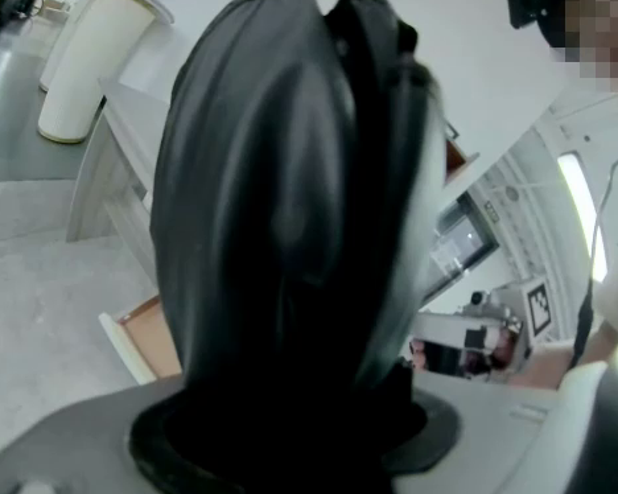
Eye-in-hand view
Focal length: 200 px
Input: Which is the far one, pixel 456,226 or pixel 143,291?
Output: Pixel 456,226.
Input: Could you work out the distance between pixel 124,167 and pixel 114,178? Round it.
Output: 3 inches.
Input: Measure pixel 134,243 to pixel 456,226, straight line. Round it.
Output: 158 inches.
